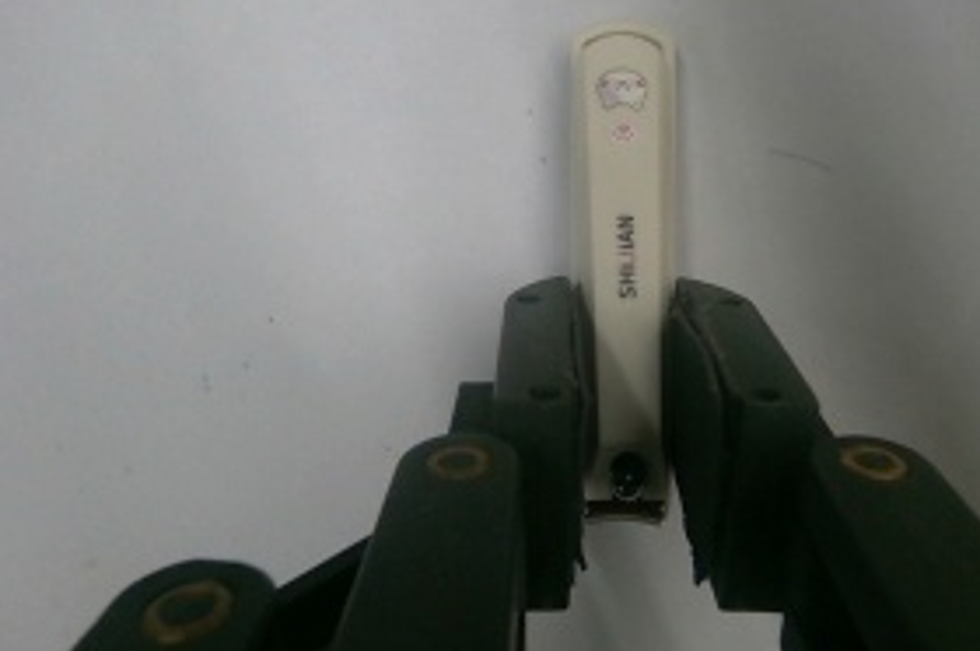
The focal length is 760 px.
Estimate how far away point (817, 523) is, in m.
0.065
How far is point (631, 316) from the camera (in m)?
0.094
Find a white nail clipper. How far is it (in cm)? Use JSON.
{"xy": [621, 54], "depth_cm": 9.3}
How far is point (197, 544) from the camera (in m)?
0.110
